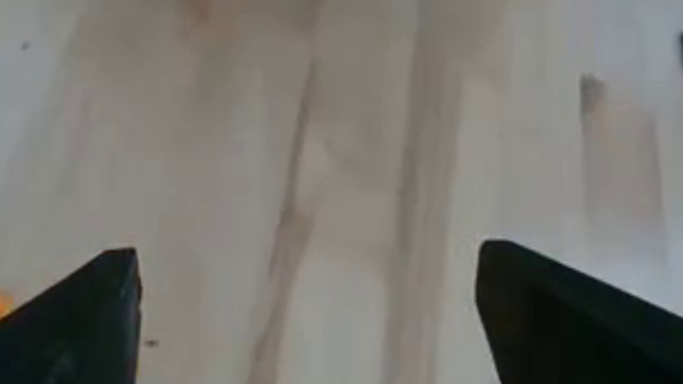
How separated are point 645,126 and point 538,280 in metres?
0.32

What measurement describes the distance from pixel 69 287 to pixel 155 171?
0.17m

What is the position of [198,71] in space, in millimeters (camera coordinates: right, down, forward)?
(-55, -46, 275)

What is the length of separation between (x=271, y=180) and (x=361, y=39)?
0.09 meters

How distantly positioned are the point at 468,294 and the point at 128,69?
155 mm

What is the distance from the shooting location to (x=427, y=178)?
1.009 feet

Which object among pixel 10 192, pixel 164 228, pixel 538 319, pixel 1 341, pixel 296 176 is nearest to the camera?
pixel 1 341

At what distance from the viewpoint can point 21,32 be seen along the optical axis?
0.25 metres

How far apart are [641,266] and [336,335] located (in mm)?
156

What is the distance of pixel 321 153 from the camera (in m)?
0.29

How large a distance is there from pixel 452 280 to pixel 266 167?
0.277 feet

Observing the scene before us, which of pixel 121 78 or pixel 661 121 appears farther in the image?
pixel 661 121

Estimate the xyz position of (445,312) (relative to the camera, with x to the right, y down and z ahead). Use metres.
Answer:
(0.038, 0.045, 0.287)

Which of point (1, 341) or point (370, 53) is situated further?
point (370, 53)

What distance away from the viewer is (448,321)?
0.29 meters

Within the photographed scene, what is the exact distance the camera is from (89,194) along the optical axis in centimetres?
23.8

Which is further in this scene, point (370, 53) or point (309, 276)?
point (370, 53)

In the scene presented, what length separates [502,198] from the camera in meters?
0.32

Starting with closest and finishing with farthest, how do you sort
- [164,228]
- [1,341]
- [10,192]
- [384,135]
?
[1,341] → [10,192] → [164,228] → [384,135]

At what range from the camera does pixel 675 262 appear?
35.5 centimetres

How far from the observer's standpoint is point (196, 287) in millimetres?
244

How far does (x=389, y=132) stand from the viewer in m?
0.31

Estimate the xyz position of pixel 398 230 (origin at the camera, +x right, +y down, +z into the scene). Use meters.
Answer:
(0.021, 0.014, 0.291)
